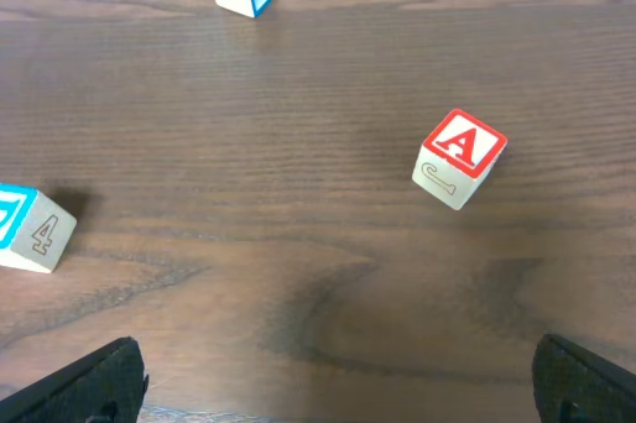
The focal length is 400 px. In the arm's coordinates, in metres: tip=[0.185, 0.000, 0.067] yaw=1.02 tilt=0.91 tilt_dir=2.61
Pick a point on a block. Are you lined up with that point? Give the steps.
Block: pixel (11, 228)
Spot straight below the gripper: (335, 394)
Error right in the picture ≈ -0.137 m
Error up in the picture ≈ 0.060 m
Picture right, in the arm's axes = (cos(yaw), sin(yaw)) = (cos(1.02), sin(1.02)) = (0.523, 0.852)
Picture up, in the arm's axes = (-sin(yaw), cos(yaw)) = (-0.852, 0.523)
Move = error right × picture right + error up × picture up = -0.137 × (0.523, 0.852) + 0.060 × (-0.852, 0.523) = (-0.123, -0.085) m
Goal = tip + move = (0.185, 0.000) + (-0.123, -0.085) = (0.062, -0.085) m
Distance to move = √((-0.123)² + (-0.085)²) = 0.150 m
Lined up (within 0.02 m)? 0.150 ≥ 0.02, so no
